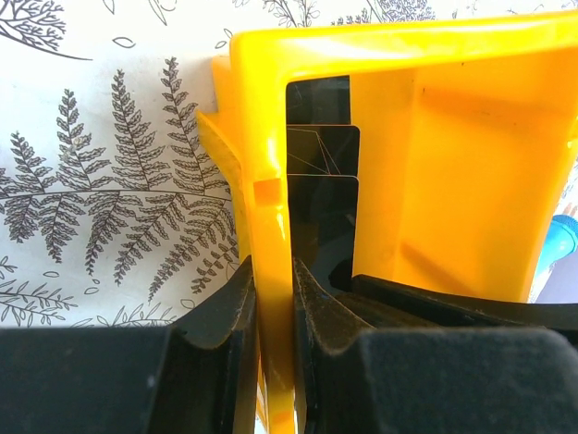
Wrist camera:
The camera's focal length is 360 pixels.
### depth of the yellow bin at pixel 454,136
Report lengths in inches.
6.5 inches.

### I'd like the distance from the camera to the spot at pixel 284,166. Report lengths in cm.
8.7 centimeters.

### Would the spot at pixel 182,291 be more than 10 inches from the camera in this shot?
Nope.

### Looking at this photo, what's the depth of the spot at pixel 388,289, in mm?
170 millimeters.

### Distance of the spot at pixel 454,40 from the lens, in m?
0.090 meters.

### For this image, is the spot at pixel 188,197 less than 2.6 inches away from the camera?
Nope.

